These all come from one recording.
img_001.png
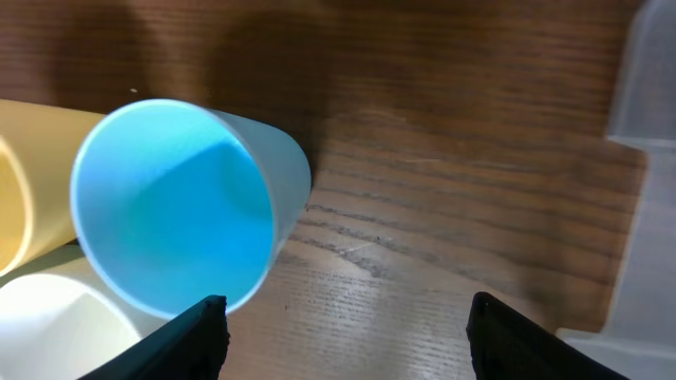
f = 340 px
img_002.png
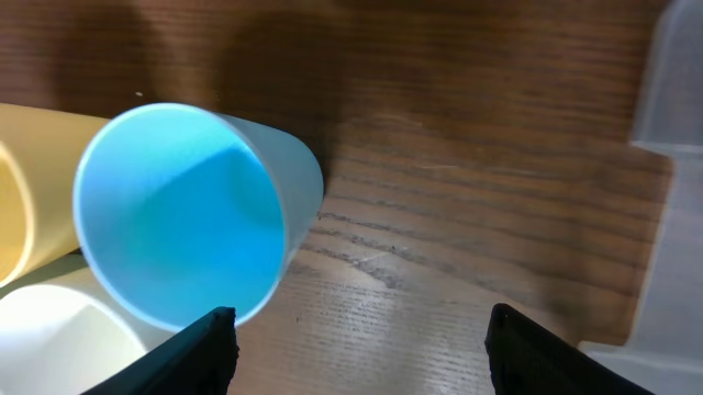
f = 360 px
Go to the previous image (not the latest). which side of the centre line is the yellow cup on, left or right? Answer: left
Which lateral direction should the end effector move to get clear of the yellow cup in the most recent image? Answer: right
